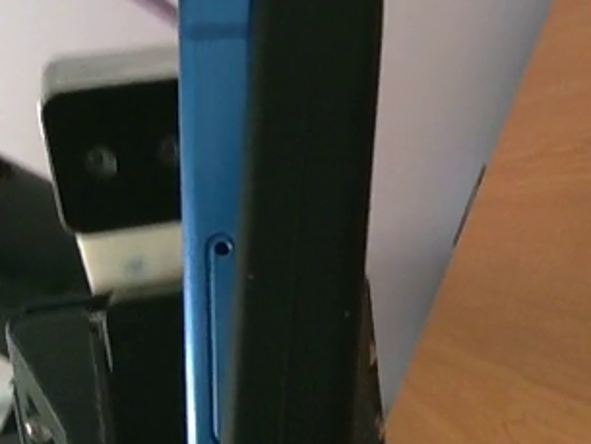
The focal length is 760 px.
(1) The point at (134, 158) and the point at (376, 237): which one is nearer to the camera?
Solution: The point at (134, 158)
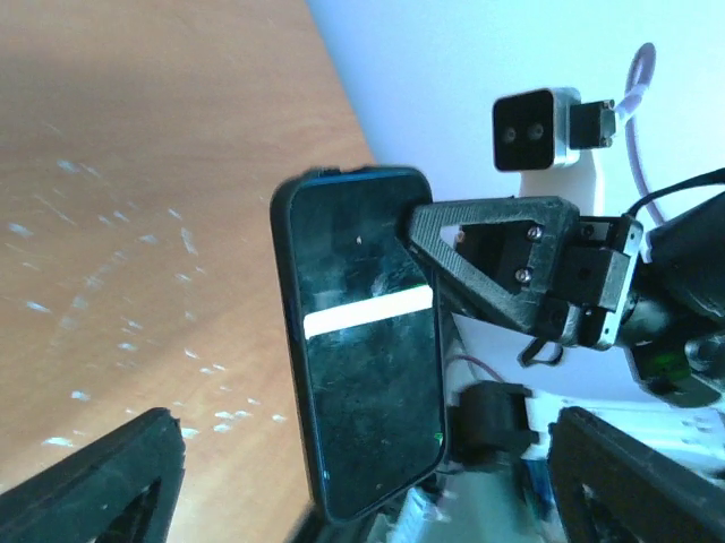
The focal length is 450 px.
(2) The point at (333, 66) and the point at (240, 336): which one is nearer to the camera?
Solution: The point at (240, 336)
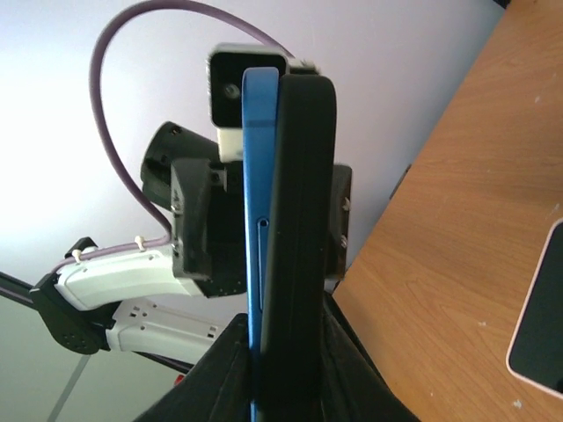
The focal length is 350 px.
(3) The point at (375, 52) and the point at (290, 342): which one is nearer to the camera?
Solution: The point at (290, 342)
